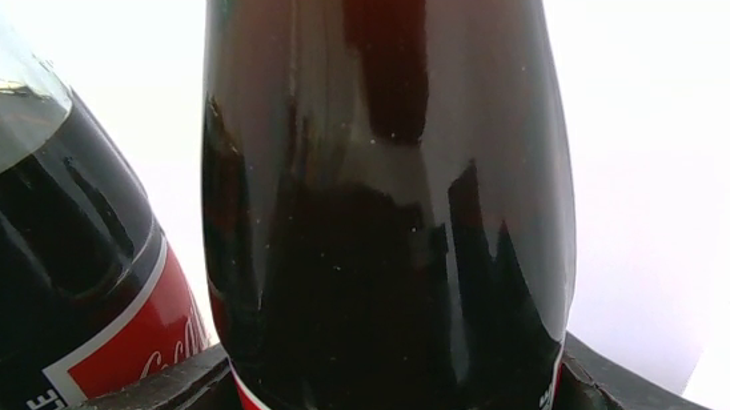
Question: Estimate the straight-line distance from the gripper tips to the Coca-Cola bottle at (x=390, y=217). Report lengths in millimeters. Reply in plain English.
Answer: The fingertips are 84mm from the Coca-Cola bottle at (x=390, y=217).

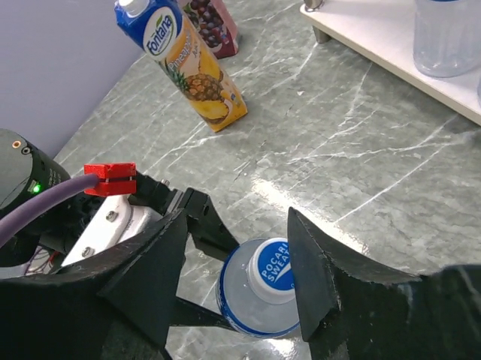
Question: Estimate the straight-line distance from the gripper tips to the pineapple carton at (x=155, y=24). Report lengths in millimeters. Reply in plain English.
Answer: The fingertips are 305mm from the pineapple carton at (x=155, y=24).

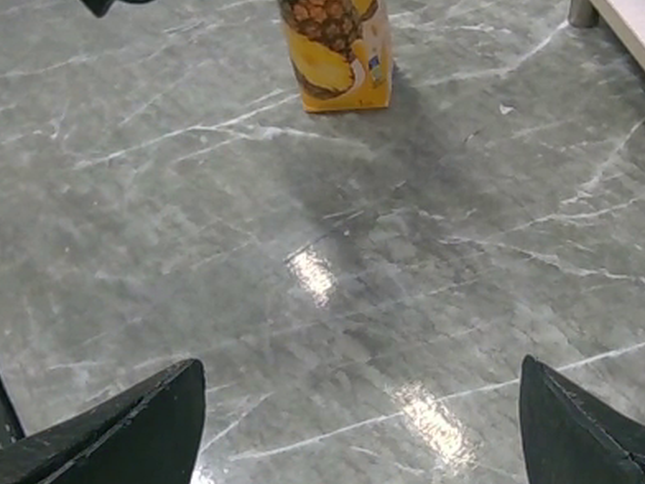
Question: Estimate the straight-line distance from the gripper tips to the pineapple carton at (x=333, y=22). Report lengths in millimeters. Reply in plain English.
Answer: The fingertips are 347mm from the pineapple carton at (x=333, y=22).

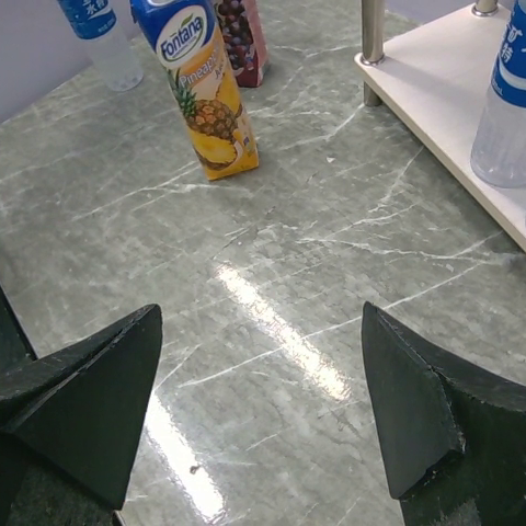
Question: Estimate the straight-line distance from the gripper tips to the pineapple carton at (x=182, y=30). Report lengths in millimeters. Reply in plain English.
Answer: The fingertips are 351mm from the pineapple carton at (x=182, y=30).

